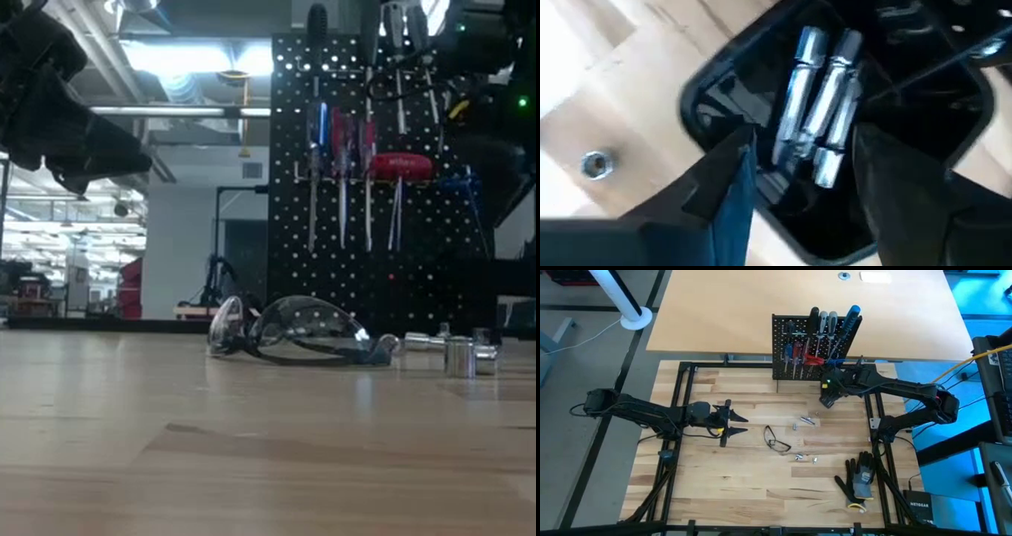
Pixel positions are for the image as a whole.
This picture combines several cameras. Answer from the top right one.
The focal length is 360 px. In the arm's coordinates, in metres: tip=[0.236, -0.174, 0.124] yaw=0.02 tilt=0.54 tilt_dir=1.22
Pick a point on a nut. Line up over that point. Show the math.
Nut: at (596, 162)
Where the gripper would land: (741, 136)
Error right in the image: about -0.083 m
Error up in the image: about -0.014 m
Image right, in the arm's axes = (cos(yaw), sin(yaw)) = (cos(0.02), sin(0.02)) = (1.000, 0.020)
Image up, in the arm's axes = (-sin(yaw), cos(yaw)) = (-0.020, 1.000)
Move = error right * image right + error up * image up = -0.083 * (1.000, 0.020) + (-0.014) * (-0.020, 1.000) = (-0.083, -0.016) m
Target = tip + move = (0.236, -0.174) + (-0.083, -0.016) = (0.153, -0.190) m
Length of the move = sqrt((-0.083)^2 + (-0.016)^2) = 0.085 m
Already lined up (within 0.02 m)? 0.085 >= 0.02, so no
